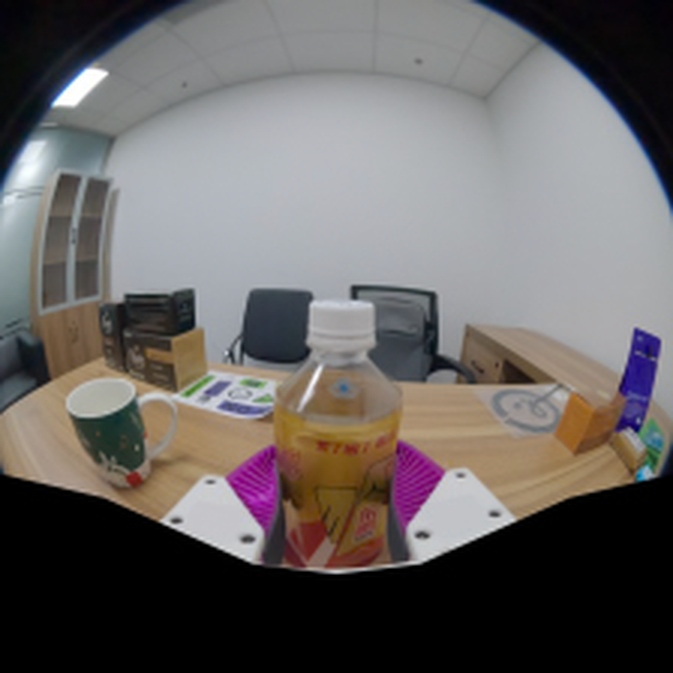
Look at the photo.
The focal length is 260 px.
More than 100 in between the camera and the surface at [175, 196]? no
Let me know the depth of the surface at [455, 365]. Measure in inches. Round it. roughly 40 in
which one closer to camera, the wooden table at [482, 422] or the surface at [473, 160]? the wooden table at [482, 422]
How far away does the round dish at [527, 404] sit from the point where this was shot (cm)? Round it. roughly 39 cm
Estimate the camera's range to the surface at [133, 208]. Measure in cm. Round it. roughly 145 cm
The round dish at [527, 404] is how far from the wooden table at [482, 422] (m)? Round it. roughly 0.14 m
